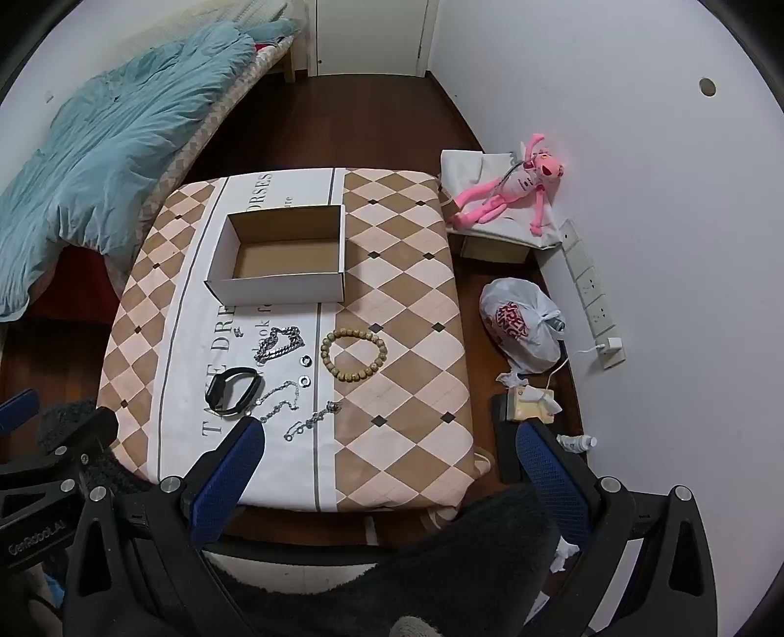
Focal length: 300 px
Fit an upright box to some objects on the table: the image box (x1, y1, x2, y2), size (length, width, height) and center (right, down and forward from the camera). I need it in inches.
1. black fitness band: [205, 367, 262, 416]; [2.9, 2.0, 1.1]; [-7.6, 3.4, 12.7] in
2. open cardboard box: [205, 205, 345, 306]; [7.3, 5.4, 2.7]; [-6.2, -3.5, 15.4] in

